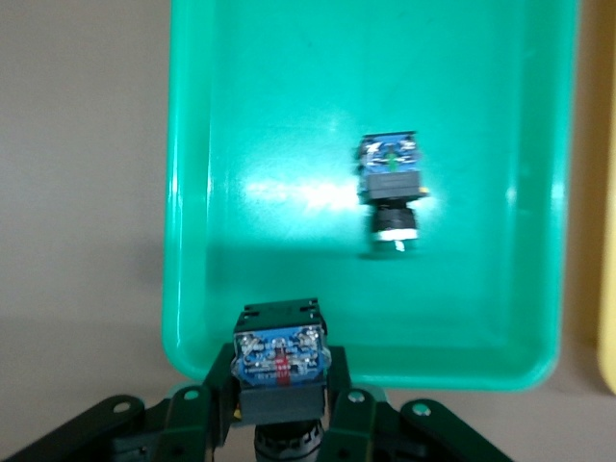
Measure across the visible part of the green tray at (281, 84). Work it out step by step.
Actual span ≈ 25.1 cm
Edge pixels: (168, 183), (566, 195)
Apparent span = sqrt((566 - 168)^2 + (195 - 183)^2) = 398 px
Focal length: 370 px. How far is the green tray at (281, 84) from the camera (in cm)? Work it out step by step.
Depth = focal length * actual span / apparent span = 370 * 25.1 / 398 = 23.3 cm
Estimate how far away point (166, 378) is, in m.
0.260
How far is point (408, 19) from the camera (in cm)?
25.4
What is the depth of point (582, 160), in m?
0.254
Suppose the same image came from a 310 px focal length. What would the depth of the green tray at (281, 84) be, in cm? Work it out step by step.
Depth = focal length * actual span / apparent span = 310 * 25.1 / 398 = 19.6 cm
